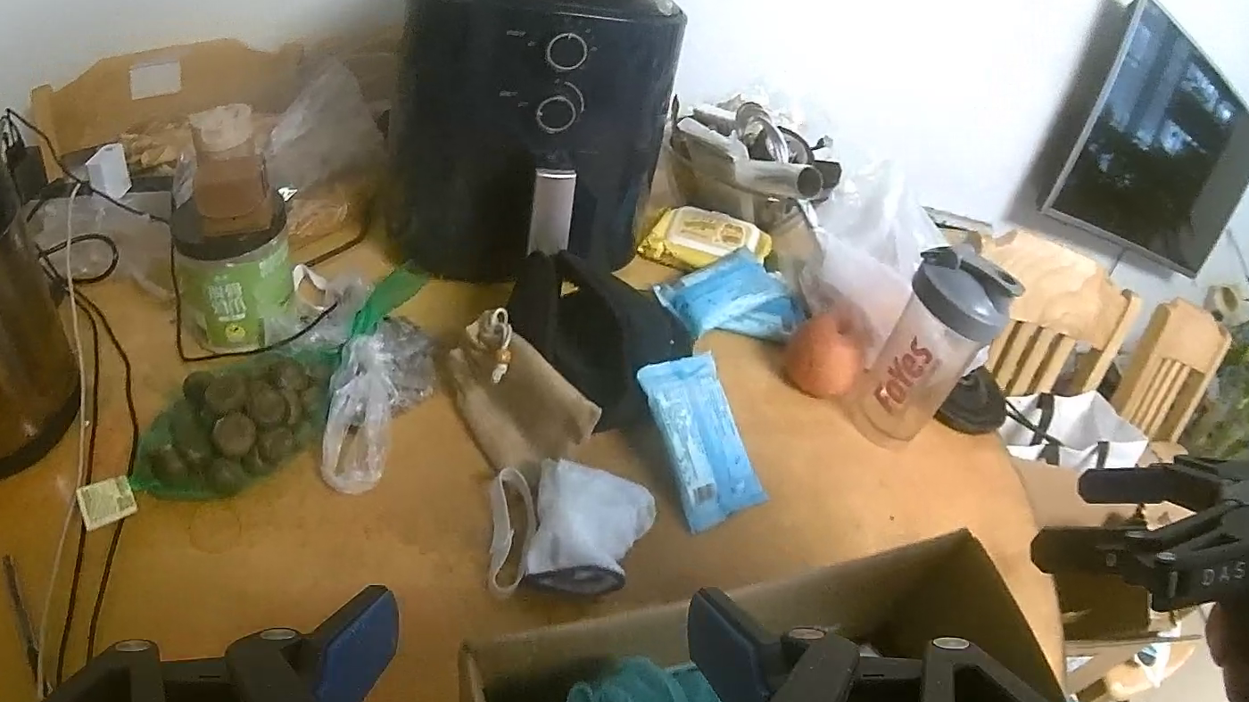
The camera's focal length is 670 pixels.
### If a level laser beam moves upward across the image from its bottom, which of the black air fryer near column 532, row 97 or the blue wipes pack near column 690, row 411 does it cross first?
the blue wipes pack

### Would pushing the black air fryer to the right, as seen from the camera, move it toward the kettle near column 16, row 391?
no

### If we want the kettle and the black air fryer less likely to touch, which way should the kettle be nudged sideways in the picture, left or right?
left

